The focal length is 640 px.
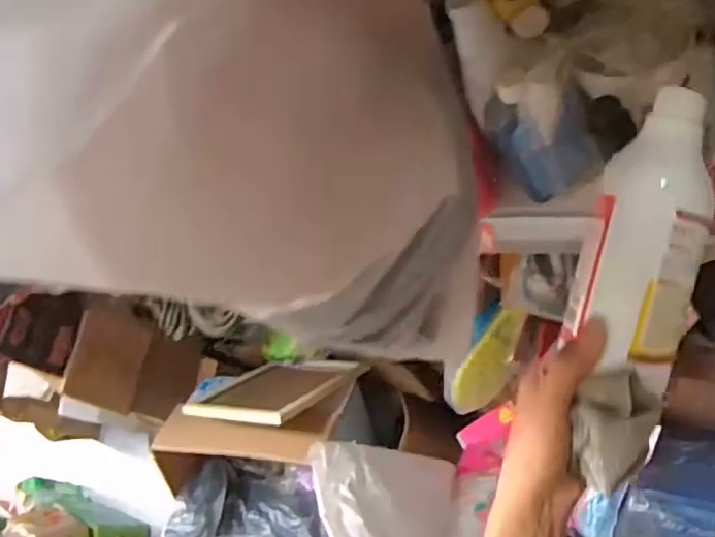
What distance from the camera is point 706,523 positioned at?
0.765m

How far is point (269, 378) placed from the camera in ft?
4.003

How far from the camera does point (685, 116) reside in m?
0.321

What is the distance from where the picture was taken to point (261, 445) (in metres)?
0.988

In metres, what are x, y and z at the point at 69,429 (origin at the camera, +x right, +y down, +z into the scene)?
(-1.201, 0.552, 2.307)

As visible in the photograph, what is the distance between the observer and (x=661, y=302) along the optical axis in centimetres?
31.9

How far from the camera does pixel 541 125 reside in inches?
18.77

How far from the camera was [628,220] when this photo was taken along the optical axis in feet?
1.064

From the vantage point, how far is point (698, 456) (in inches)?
33.66

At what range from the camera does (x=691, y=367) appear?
76.8 centimetres
